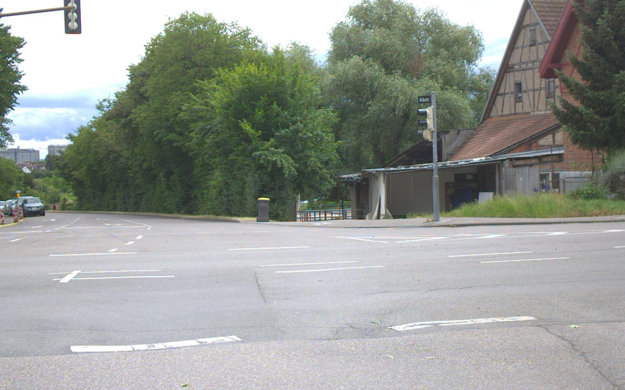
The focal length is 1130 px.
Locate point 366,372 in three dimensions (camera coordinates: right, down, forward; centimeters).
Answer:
(40, 130, 832)

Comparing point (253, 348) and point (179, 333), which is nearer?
point (253, 348)

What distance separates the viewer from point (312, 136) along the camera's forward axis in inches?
1887

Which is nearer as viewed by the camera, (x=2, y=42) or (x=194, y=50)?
(x=2, y=42)

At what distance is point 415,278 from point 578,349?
552cm

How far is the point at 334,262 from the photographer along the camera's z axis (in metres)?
17.2

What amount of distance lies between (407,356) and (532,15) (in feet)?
171

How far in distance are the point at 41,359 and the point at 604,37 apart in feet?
88.2

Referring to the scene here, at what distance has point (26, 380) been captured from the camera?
26.1ft

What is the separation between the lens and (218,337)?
10.3m

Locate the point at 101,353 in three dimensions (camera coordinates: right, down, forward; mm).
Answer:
(-1779, 1330, 9501)

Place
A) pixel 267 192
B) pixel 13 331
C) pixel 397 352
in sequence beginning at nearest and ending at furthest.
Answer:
pixel 397 352 → pixel 13 331 → pixel 267 192

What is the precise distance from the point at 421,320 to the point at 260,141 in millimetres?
38669

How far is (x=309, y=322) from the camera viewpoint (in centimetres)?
1103

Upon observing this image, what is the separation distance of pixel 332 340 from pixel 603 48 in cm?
2520

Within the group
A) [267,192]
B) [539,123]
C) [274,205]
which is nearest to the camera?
[274,205]

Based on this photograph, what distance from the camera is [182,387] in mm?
7835

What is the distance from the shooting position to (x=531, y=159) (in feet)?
166

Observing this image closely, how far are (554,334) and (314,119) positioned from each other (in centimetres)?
3983

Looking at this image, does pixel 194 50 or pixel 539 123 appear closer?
pixel 539 123

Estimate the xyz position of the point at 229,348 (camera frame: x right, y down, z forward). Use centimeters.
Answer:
(-71, 130, 959)

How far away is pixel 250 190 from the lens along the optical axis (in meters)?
51.6

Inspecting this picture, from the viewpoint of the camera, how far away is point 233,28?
70764 millimetres
